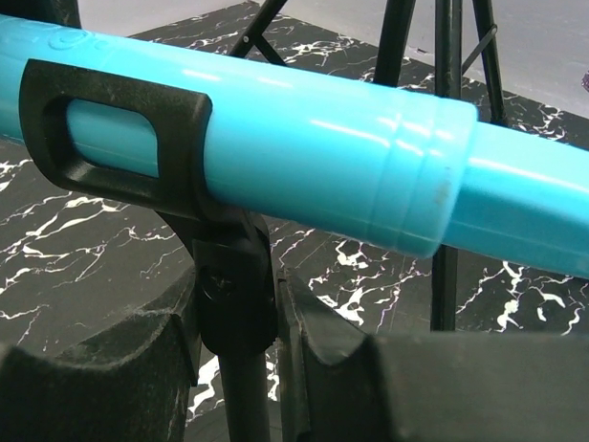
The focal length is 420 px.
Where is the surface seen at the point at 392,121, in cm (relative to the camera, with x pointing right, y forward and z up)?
(1.8, 7.8, 1.8)

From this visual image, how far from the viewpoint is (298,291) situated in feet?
0.37

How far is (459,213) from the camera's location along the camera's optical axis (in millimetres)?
79

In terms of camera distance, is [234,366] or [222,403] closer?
[234,366]

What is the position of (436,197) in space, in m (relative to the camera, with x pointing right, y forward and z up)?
(0.025, 0.075, 0.004)

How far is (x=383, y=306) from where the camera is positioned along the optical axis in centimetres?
30.8

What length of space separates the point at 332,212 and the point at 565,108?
1.922ft

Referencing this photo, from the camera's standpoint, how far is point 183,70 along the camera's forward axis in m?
0.09

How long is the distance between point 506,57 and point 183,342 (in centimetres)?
62.4

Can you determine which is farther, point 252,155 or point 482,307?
point 482,307

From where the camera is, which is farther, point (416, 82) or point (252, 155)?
point (416, 82)

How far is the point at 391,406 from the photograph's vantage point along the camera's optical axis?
32 mm

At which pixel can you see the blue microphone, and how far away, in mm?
(354, 168), 77 mm

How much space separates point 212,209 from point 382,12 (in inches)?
26.93

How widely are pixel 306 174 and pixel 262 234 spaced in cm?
3.7

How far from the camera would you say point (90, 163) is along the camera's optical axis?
0.10m

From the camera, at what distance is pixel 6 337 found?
0.27 metres

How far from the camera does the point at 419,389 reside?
0.104ft
